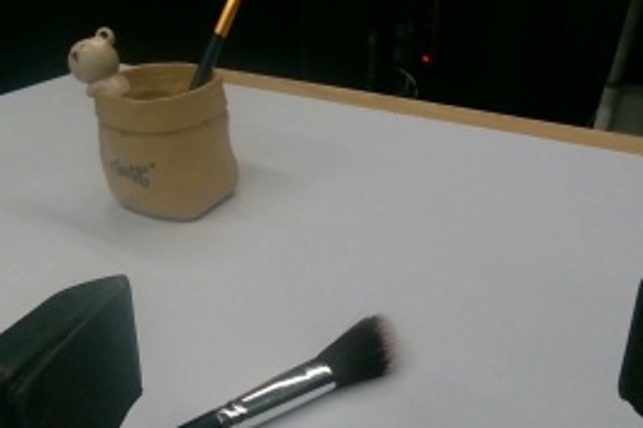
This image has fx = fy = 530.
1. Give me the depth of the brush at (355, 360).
Around 209mm.
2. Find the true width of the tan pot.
My estimate is 78mm.
